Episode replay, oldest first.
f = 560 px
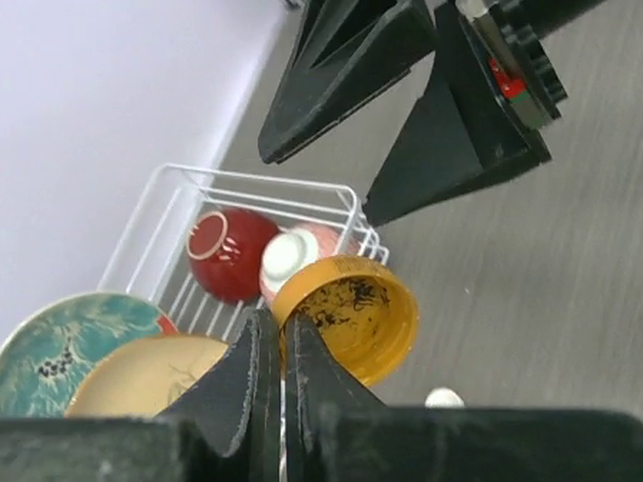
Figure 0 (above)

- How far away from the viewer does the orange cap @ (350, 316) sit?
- Somewhere near 16.6 centimeters.
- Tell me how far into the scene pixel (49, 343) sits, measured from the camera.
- 54.2 centimeters or so.
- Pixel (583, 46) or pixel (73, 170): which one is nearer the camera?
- pixel (583, 46)
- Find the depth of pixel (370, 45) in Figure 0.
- The depth is 17.6 centimeters.
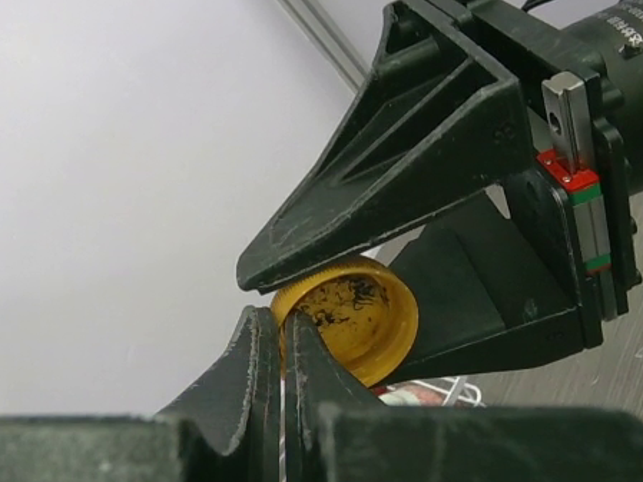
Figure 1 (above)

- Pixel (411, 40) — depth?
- Roughly 19.4 centimeters.
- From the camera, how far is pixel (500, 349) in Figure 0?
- Estimated at 47.9 centimeters.
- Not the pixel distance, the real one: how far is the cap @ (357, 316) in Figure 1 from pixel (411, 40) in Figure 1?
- Roughly 9.7 centimeters in a straight line.
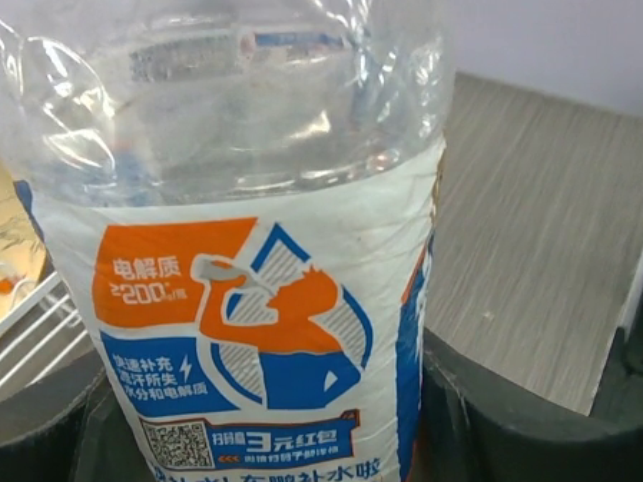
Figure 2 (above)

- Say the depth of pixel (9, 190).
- 45.3 centimeters, roughly.
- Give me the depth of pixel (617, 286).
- Maybe 51.0 centimeters.
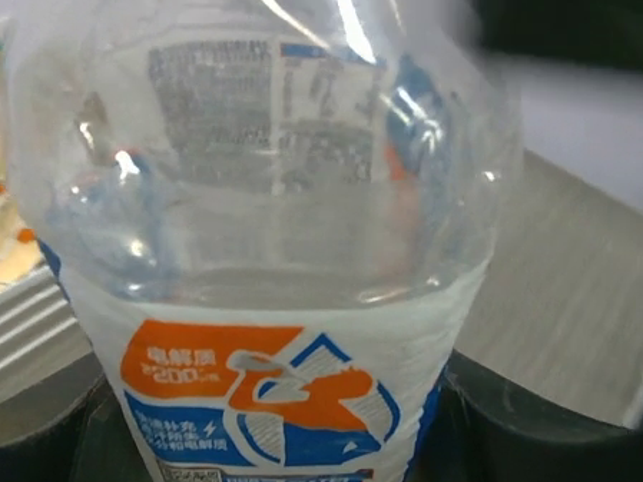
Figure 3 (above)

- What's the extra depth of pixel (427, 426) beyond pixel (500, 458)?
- Pixel (427, 426) sits 2.5 centimeters further back.
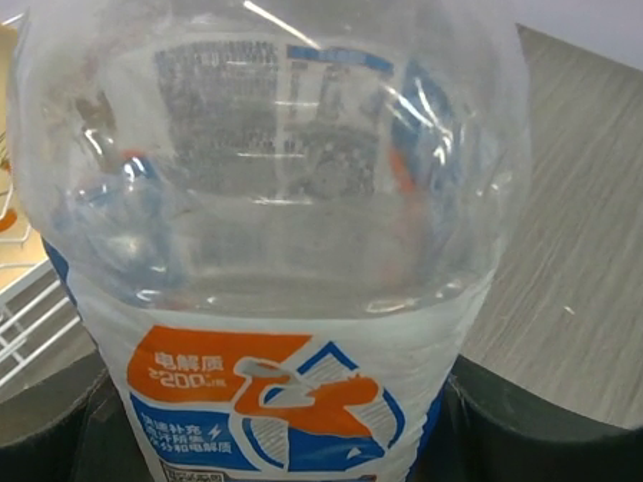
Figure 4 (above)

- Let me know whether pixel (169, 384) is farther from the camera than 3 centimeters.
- Yes
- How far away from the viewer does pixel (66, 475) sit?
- The camera is 7.3 centimeters from pixel (66, 475).
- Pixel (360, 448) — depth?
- About 8.4 centimeters from the camera.
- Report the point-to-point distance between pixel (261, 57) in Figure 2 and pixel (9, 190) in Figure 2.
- It comes to 45.3 centimeters.
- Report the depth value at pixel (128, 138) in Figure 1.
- About 68.0 centimeters from the camera.
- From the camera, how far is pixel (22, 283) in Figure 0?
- 64.4 centimeters or so.
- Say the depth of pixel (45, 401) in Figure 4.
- 8.3 centimeters.
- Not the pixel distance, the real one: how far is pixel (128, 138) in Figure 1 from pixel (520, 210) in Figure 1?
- Looks like 59.6 centimeters.
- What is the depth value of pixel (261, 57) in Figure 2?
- About 7.5 centimeters.
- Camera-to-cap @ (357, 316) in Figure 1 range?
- I'd estimate 16.5 centimeters.
